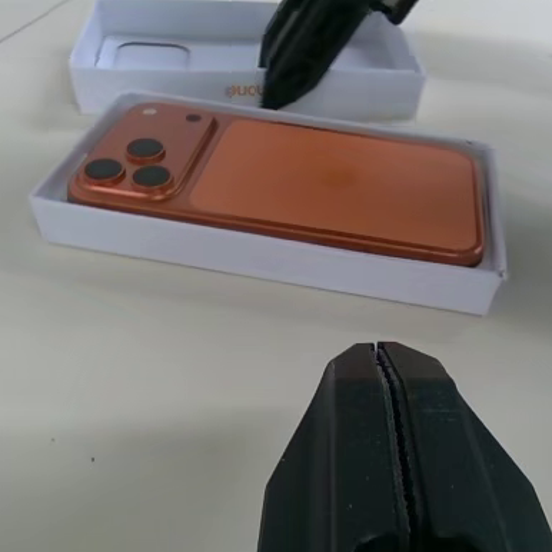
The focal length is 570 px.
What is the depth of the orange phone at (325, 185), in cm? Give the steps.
Real size ~ 15.5 cm
Opposite edges: (90, 151), (483, 209)
Apparent size = sqrt((483 - 90)**2 + (209 - 151)**2) = 397 px
Depth = focal length * real size / apparent size = 570 * 15.5 / 397 = 22.3 cm
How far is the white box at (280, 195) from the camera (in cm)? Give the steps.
Real size ~ 17.4 cm
Opposite edges: (64, 159), (502, 232)
Apparent size = sqrt((502 - 64)**2 + (232 - 159)**2) = 444 px
Depth = focal length * real size / apparent size = 570 * 17.4 / 444 = 22.3 cm
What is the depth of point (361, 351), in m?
0.087
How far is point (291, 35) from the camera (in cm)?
26.9
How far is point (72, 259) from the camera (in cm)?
21.7
